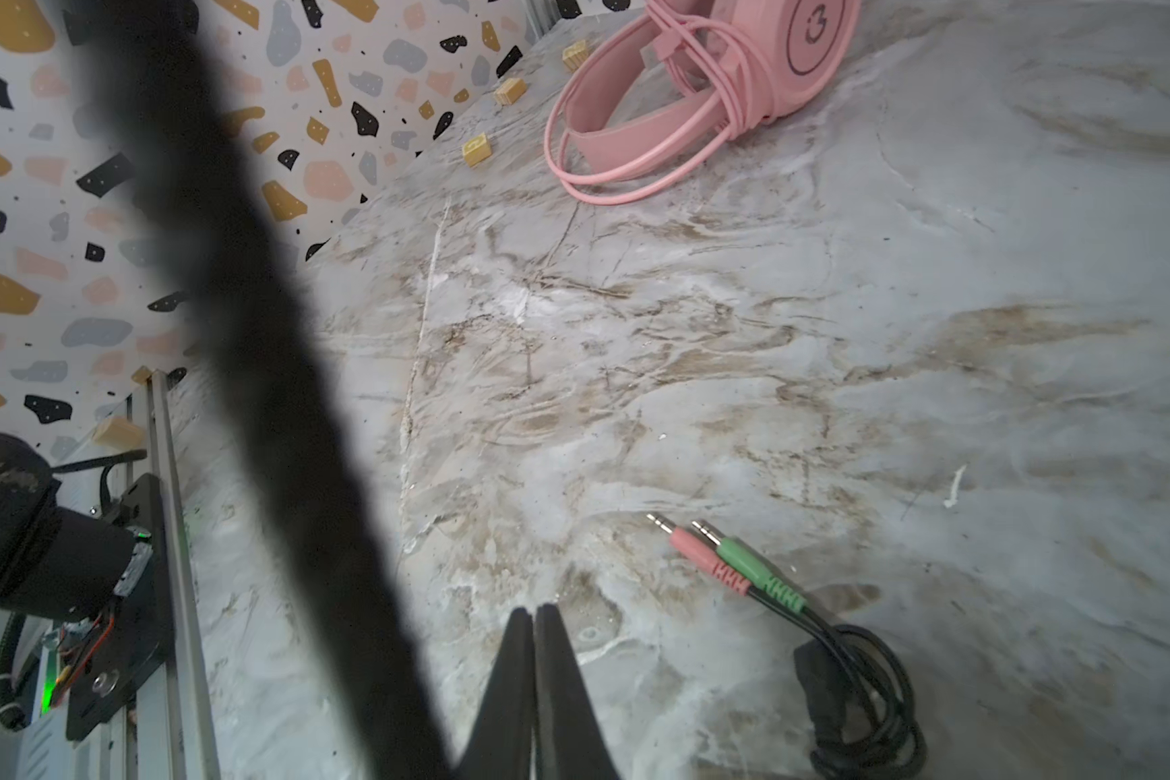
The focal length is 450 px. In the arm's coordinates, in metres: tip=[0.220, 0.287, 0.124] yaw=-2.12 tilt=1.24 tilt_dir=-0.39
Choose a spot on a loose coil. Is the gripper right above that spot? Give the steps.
Loose coil: at (864, 677)
Where the gripper would land: (654, 708)
Error right in the picture ≈ 0.071 m
Error up in the picture ≈ 0.003 m
Picture right, in the arm's axes = (cos(yaw), sin(yaw)) = (cos(-2.12), sin(-2.12)) = (-0.522, -0.853)
Picture up, in the arm's axes = (-sin(yaw), cos(yaw)) = (0.853, -0.522)
Move = error right × picture right + error up × picture up = 0.071 × (-0.522, -0.853) + 0.003 × (0.853, -0.522) = (-0.035, -0.062) m
New position = tip + move = (0.220, 0.287) + (-0.035, -0.062) = (0.185, 0.225) m
Length of the move = √((-0.035)² + (-0.062)²) = 0.071 m
Lined up (within 0.02 m)? 0.071 ≥ 0.02, so no
